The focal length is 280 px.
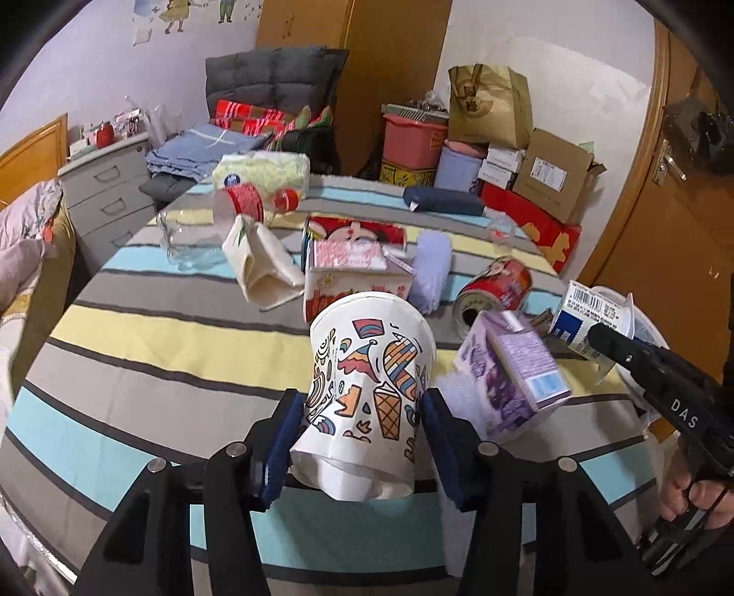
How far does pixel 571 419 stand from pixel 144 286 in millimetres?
381

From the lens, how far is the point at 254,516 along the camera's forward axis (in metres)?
0.104

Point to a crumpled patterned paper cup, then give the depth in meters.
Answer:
(367,390), 0.094 meters

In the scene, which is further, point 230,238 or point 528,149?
point 528,149

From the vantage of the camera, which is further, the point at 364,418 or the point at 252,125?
the point at 252,125

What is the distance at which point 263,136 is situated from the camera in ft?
1.960

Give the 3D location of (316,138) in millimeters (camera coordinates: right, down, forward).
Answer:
(-139, -540, 697)

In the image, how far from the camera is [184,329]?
176mm

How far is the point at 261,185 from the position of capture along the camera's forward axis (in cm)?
32.7

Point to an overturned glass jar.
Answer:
(188, 239)

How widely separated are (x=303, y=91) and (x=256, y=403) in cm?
85.0

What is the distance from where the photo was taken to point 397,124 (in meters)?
0.866

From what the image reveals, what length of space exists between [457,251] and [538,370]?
21.9cm

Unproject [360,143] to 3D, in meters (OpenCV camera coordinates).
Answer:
(-0.012, -0.707, 0.960)

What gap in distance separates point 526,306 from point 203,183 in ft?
1.687

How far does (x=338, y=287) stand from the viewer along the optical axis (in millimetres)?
181

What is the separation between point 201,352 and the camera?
0.545 feet

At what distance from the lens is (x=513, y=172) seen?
76.2cm

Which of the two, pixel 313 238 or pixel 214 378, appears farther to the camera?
pixel 313 238
